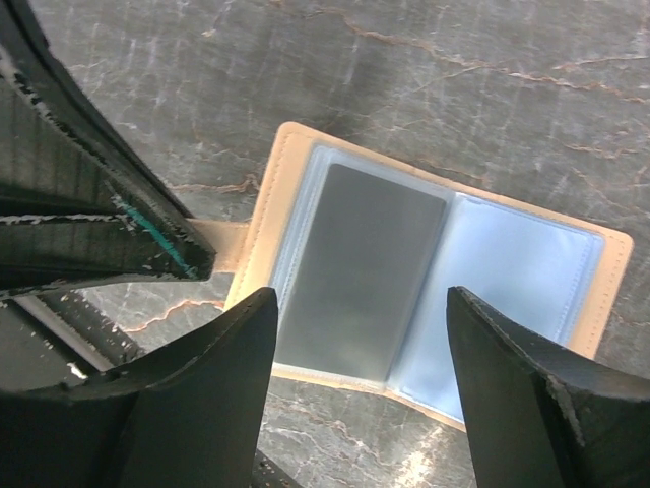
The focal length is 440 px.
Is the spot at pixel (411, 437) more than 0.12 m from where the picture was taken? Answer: yes
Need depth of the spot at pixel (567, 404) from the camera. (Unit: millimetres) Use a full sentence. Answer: Looking through the camera, the spot at pixel (567, 404) is about 59 mm away.
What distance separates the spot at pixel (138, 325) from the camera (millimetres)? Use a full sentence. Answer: In camera coordinates, the spot at pixel (138, 325) has a depth of 249 mm.
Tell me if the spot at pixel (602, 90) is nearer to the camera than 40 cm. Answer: yes
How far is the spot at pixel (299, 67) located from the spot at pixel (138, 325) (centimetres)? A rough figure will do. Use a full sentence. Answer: The Euclidean distance from the spot at pixel (299, 67) to the spot at pixel (138, 325) measures 16 cm.
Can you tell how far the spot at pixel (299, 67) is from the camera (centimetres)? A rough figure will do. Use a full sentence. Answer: From the lens, the spot at pixel (299, 67) is about 22 cm away.
